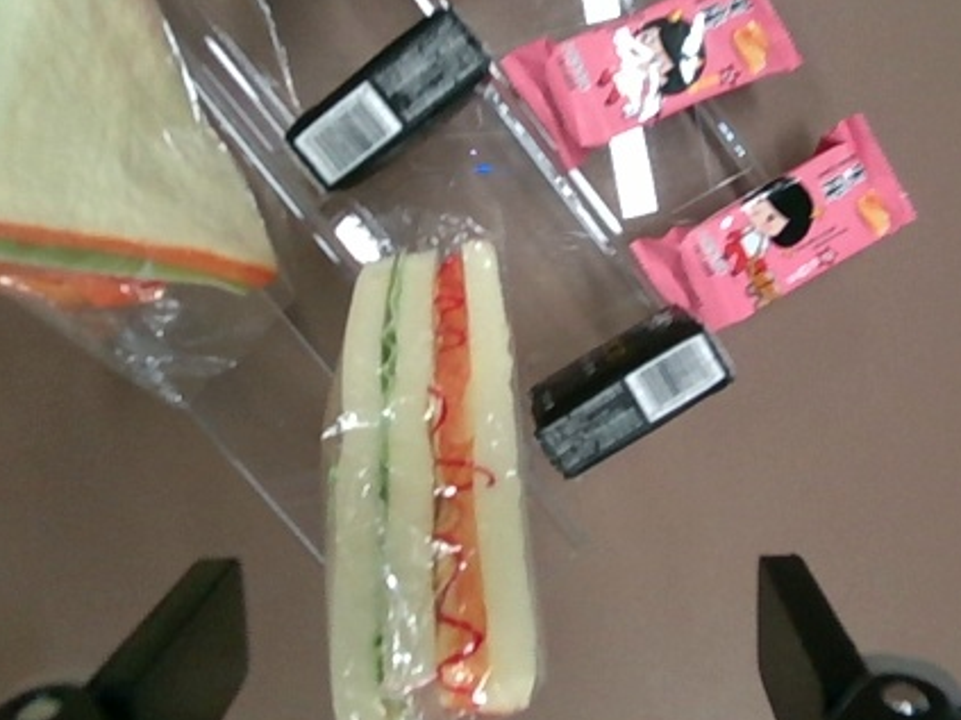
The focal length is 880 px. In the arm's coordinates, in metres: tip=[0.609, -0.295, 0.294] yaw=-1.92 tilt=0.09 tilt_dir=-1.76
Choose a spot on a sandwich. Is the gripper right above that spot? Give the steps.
Sandwich: at (430, 503)
Going straight down, the gripper lands at: (500, 414)
Offset right in the image ~ -0.020 m
Offset up in the image ~ -0.019 m
Image right, in the arm's axes = (cos(yaw), sin(yaw)) = (cos(-1.92), sin(-1.92)) = (-0.342, -0.940)
Image up, in the arm's axes = (-sin(yaw), cos(yaw)) = (0.940, -0.342)
Move = offset right * image right + offset up * image up = -0.020 * (-0.342, -0.940) + (-0.019) * (0.940, -0.342) = (-0.011, 0.025) m
Target = tip + move = (0.609, -0.295) + (-0.011, 0.025) = (0.598, -0.270) m
Distance to move = sqrt((-0.011)**2 + 0.025**2) = 0.027 m
Lined up (within 0.02 m)? 0.027 >= 0.02, so no
